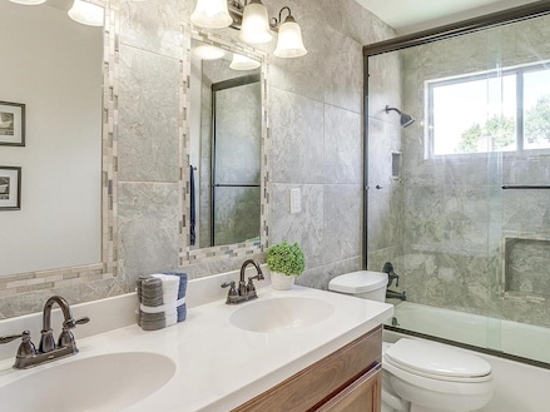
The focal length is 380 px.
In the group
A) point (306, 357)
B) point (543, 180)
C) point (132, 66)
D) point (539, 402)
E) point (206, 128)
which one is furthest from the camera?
point (543, 180)

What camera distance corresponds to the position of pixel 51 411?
2.93 feet

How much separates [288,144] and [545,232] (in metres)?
1.84

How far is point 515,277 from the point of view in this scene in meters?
2.61

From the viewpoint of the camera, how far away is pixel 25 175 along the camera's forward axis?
39.8 inches

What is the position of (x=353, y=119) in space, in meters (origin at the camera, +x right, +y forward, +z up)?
(0.50, 2.46, 0.55)

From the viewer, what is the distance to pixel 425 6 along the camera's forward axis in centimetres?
260

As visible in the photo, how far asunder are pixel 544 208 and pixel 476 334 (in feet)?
3.02

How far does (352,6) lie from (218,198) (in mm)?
1671

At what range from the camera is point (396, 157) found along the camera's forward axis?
9.31ft

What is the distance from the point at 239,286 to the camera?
4.95 feet

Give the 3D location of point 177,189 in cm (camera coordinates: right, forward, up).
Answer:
(-36, 137, 6)

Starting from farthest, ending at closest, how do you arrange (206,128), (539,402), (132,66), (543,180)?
(543,180) > (539,402) > (206,128) > (132,66)

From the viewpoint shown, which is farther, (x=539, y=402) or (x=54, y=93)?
(x=539, y=402)

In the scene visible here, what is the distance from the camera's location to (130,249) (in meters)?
1.23

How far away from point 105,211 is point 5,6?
1.98 feet

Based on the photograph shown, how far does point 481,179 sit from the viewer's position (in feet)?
8.71

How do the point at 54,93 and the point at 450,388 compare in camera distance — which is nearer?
the point at 54,93

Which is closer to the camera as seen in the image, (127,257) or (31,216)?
(31,216)

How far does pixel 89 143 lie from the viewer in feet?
3.68

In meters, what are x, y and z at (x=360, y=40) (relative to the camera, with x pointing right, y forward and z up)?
(0.55, 2.52, 1.09)

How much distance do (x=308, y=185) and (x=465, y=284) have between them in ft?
4.75

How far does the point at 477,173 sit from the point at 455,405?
1.55 meters
